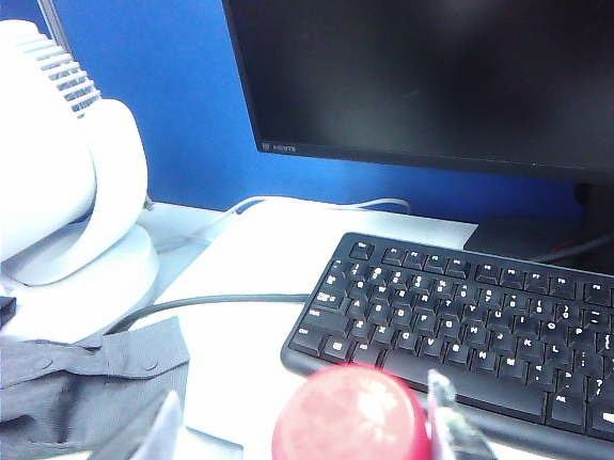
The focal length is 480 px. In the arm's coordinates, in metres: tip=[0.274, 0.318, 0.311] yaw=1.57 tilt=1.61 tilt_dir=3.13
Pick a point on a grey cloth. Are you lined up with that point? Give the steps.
Grey cloth: pixel (84, 375)
Going straight down, the gripper lands at: (302, 391)
Gap right in the image ≈ -0.217 m
Gap up in the image ≈ 0.187 m
Image right, in the arm's axes = (cos(yaw), sin(yaw)) = (cos(1.57), sin(1.57)) = (0.001, 1.000)
Image up, in the arm's axes = (-sin(yaw), cos(yaw)) = (-1.000, 0.001)
Move = gap right × image right + gap up × image up = -0.217 × (0.001, 1.000) + 0.187 × (-1.000, 0.001) = (-0.187, -0.217) m
New position = tip + move = (0.274, 0.318) + (-0.187, -0.217) = (0.087, 0.101) m
Length of the move = √((-0.187)² + (-0.217)²) = 0.286 m
Lined up (within 0.02 m)? 0.286 ≥ 0.02, so no
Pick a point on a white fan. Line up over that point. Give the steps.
White fan: pixel (65, 183)
Going straight down, the gripper lands at: (302, 391)
Gap right in the image ≈ -0.260 m
Gap up in the image ≈ 0.317 m
Image right, in the arm's axes = (cos(yaw), sin(yaw)) = (cos(1.57), sin(1.57)) = (0.001, 1.000)
Image up, in the arm's axes = (-sin(yaw), cos(yaw)) = (-1.000, 0.001)
Move = gap right × image right + gap up × image up = -0.260 × (0.001, 1.000) + 0.317 × (-1.000, 0.001) = (-0.317, -0.260) m
New position = tip + move = (0.274, 0.318) + (-0.317, -0.260) = (-0.043, 0.058) m
Length of the move = √((-0.317)² + (-0.260)²) = 0.410 m
Lined up to begin with (within 0.02 m)? 0.410 ≥ 0.02, so no
